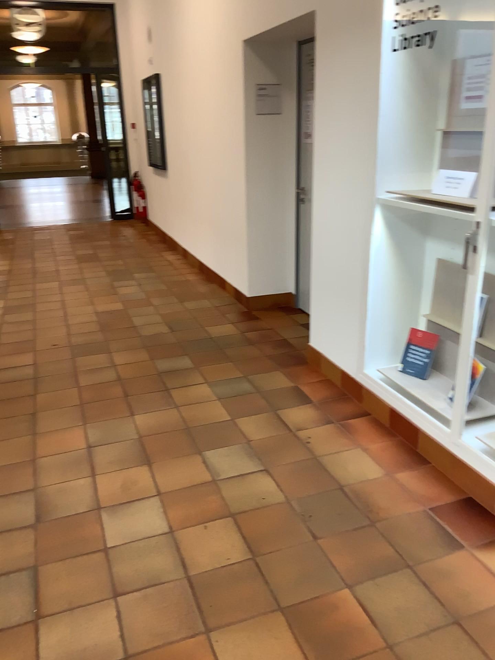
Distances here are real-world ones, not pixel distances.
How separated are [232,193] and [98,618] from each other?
384 cm

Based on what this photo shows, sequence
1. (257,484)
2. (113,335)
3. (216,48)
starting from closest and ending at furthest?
1. (257,484)
2. (113,335)
3. (216,48)

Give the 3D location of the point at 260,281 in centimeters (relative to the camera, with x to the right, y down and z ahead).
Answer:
(12, -36, 473)

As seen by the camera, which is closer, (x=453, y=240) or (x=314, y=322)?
(x=453, y=240)

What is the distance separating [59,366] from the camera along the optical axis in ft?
12.0

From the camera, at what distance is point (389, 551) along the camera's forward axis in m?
2.03

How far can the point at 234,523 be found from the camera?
2.19 m

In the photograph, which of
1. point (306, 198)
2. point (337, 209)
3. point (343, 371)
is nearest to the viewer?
point (337, 209)

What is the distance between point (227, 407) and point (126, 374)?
0.80 metres

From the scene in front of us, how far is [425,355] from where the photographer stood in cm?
289

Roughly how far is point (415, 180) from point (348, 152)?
0.43 meters

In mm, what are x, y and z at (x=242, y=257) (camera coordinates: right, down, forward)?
(-36, -564, 4758)

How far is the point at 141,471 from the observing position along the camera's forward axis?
253 cm

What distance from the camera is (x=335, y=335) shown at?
3.40 metres

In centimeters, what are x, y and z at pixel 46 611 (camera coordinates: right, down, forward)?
(-66, 95, 181)

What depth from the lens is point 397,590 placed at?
6.10 feet

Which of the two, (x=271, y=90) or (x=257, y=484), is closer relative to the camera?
(x=257, y=484)

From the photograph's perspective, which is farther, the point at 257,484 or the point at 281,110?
the point at 281,110

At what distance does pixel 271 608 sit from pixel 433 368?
1.59 meters

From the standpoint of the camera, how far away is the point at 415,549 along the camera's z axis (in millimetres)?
2039

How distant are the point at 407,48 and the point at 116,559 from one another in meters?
2.54

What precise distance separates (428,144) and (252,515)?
1996mm

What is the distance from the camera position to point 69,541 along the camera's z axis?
211cm
